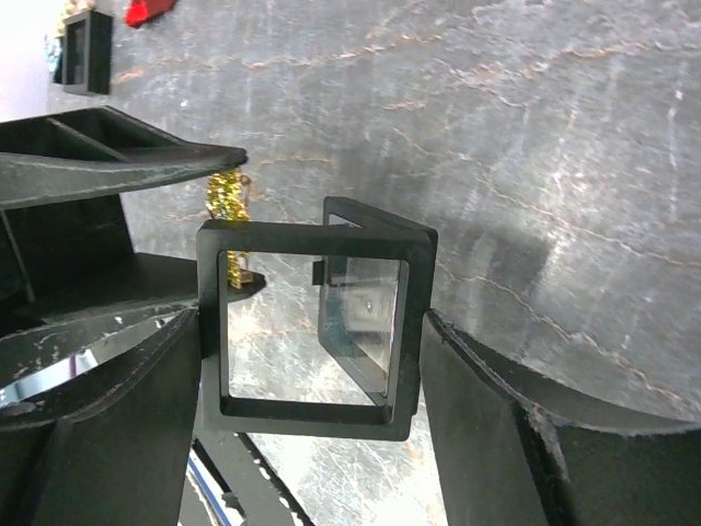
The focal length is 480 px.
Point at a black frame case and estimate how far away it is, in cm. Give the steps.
Location: (372, 422)
Edge pixels: (306, 434), (317, 226)
Span in the image = √((317 − 306)² + (434 − 226)²) = 208 px
Actual span ≈ 6.8 cm
Distance from the camera = focal length × actual span / span in the image = 480 × 6.8 / 208 = 15.7 cm
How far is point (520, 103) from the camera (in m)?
0.159
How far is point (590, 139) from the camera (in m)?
0.143
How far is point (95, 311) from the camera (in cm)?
16.8
